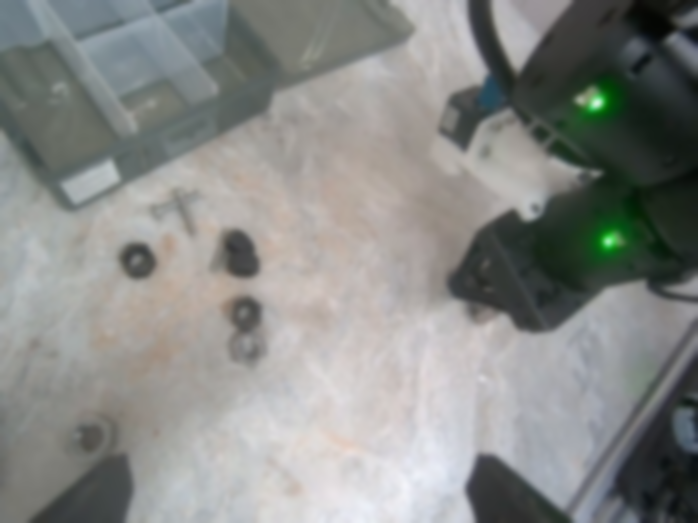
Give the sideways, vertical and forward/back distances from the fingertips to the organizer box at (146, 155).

Left: 4.2 in, then up: 1.4 in, then forward: 8.0 in

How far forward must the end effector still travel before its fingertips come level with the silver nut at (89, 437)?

3.6 in

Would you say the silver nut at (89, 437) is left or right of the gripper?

Left

